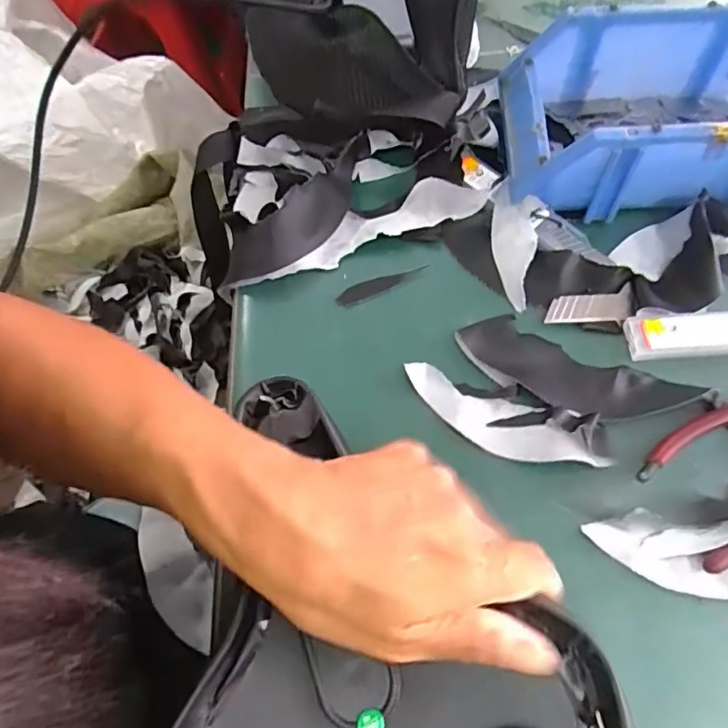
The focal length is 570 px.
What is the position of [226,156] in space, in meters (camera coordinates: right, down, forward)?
(-0.102, -0.157, 0.414)

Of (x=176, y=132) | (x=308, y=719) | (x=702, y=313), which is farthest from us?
(x=176, y=132)

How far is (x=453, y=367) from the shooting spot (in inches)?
13.39

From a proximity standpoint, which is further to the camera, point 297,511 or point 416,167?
point 416,167

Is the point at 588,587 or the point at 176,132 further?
the point at 176,132

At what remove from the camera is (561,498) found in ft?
0.999

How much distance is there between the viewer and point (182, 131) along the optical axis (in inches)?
40.56

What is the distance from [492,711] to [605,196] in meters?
0.290

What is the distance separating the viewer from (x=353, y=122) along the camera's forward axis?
37.7 centimetres

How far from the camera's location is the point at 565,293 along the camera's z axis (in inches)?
13.69

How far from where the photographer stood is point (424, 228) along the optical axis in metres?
0.375

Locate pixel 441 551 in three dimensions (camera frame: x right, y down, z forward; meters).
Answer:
(0.028, 0.067, 0.210)

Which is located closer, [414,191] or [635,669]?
[635,669]

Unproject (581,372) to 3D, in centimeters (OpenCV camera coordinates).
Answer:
(12.8, 0.4, 33.2)

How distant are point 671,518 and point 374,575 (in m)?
0.177

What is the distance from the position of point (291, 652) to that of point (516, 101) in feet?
1.159

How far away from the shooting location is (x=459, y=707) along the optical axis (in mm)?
237

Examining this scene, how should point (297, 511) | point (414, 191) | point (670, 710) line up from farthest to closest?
point (414, 191) → point (670, 710) → point (297, 511)

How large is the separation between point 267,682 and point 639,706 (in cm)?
17.2

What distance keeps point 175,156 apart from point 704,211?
0.684 m

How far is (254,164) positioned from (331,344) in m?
0.151

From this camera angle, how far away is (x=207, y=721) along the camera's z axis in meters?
0.226

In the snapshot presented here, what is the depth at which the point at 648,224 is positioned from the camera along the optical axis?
1.198 ft
